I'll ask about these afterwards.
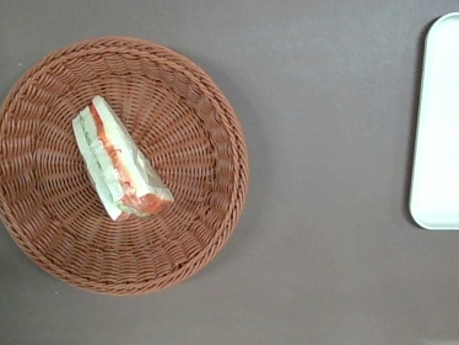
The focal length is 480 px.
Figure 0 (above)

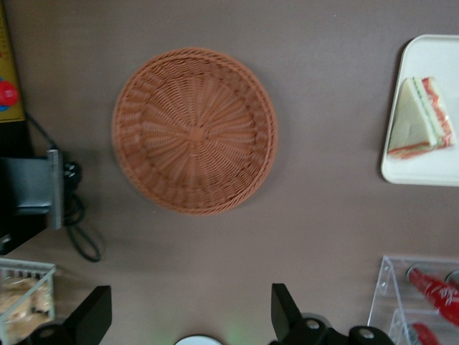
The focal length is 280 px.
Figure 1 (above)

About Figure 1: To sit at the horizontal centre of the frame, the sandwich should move left.
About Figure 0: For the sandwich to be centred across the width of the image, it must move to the right.
